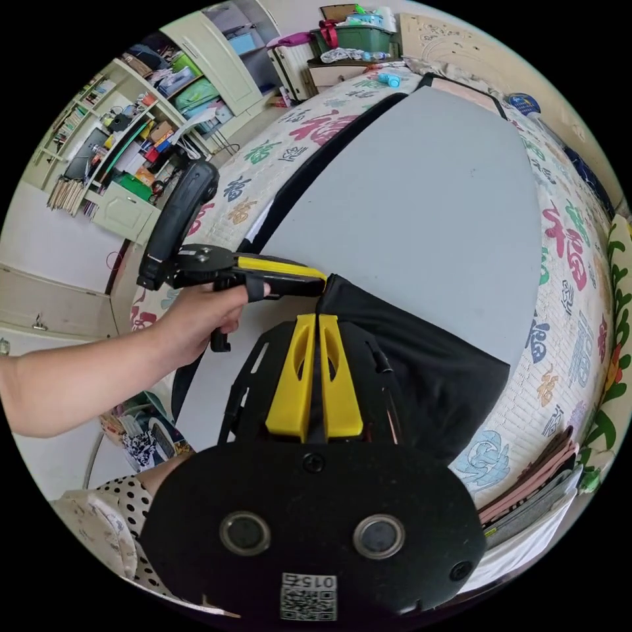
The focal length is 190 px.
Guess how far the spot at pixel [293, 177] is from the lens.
Its depth is about 13.6 inches.
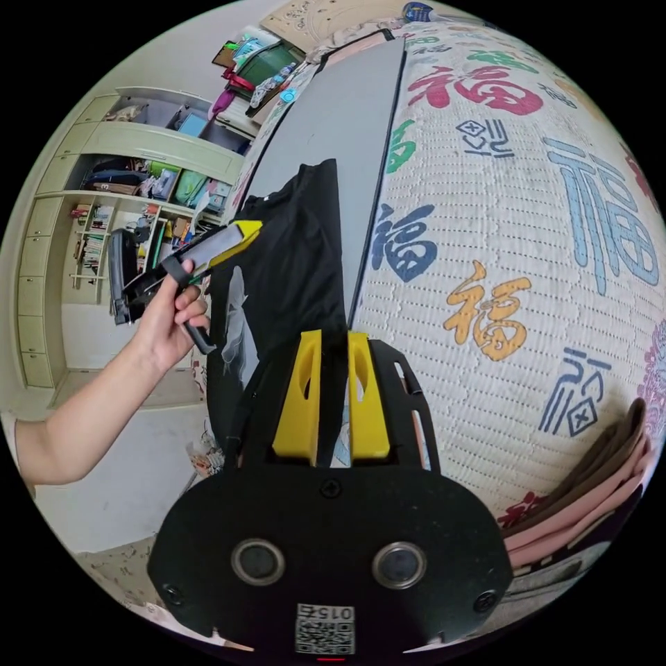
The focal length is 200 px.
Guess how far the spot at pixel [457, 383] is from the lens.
Its depth is about 6.1 inches.
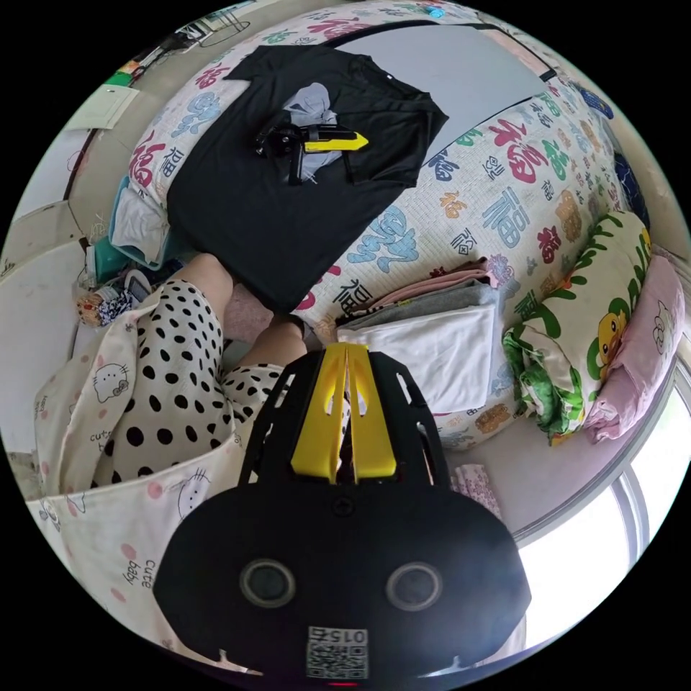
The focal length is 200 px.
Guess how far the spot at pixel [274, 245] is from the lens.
Its depth is about 19.2 inches.
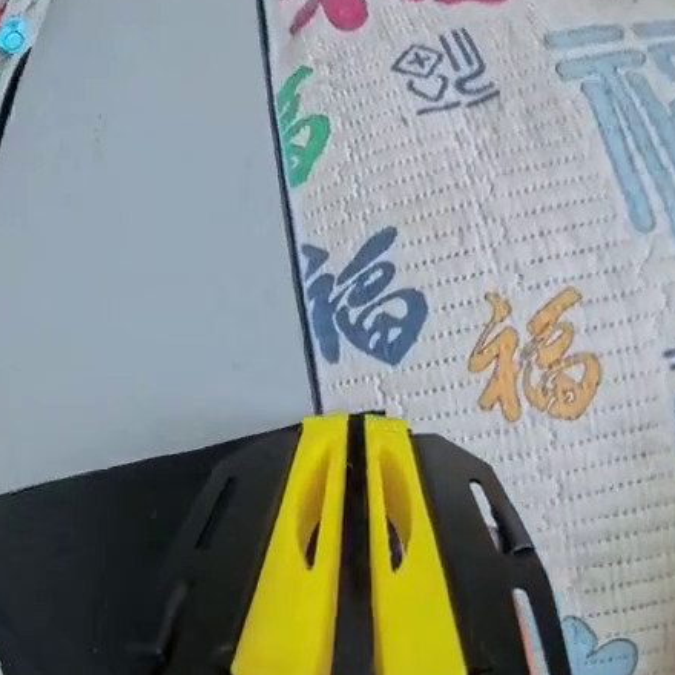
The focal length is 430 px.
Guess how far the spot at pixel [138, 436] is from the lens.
Its depth is about 12.7 inches.
